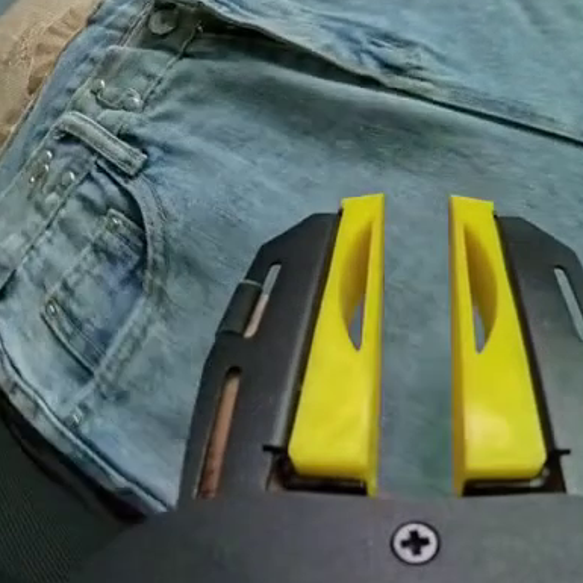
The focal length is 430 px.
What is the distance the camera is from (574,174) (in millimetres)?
199

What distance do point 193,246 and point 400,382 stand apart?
11.8cm

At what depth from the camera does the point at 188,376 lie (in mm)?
206

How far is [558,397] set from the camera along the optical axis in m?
0.065

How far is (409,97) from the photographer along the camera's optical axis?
220 mm

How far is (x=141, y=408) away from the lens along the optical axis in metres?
0.205

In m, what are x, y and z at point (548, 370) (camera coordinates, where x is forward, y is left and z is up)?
(0.069, -0.046, -0.016)

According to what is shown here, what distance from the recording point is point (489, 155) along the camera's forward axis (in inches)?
8.12

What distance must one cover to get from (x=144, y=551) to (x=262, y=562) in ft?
0.057

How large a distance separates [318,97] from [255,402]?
0.627 feet

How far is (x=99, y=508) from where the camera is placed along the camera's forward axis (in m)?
0.191

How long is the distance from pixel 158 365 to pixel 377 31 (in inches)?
9.13

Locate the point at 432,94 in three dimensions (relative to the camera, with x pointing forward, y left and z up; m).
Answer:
(0.217, -0.077, 0.112)

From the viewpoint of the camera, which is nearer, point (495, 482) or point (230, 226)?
point (495, 482)

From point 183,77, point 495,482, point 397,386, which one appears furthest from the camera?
point 183,77

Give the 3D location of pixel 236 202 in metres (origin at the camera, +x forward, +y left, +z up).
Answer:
(0.216, 0.029, 0.044)

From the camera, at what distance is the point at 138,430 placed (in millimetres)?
203

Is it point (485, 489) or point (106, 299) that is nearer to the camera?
point (485, 489)

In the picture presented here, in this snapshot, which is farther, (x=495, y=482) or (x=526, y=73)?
(x=526, y=73)

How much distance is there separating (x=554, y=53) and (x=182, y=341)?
0.306 m

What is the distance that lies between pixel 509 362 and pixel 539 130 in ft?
0.657

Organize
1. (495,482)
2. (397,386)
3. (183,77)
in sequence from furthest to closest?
(183,77) > (397,386) > (495,482)

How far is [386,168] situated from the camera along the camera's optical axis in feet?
0.715
